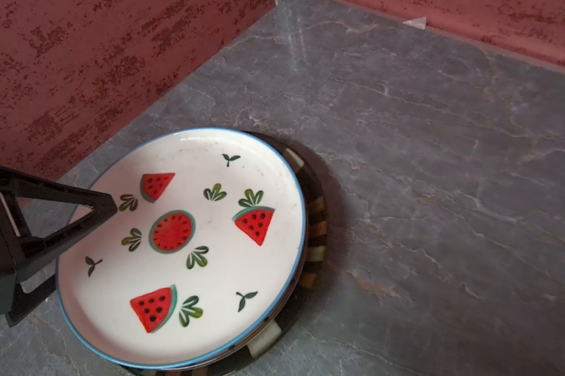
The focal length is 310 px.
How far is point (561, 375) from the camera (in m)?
0.18
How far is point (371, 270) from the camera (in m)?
0.24
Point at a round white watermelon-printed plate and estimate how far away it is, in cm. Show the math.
Location: (178, 276)
Endpoints: (131, 366), (238, 132)
Size in the image = sqrt((238 - 131)**2 + (366 - 132)**2) = 257 px
Physical size ~ 20.4 cm
Depth = focal length * physical size / size in the image = 310 * 20.4 / 257 = 24.6 cm
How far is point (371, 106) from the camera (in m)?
0.32
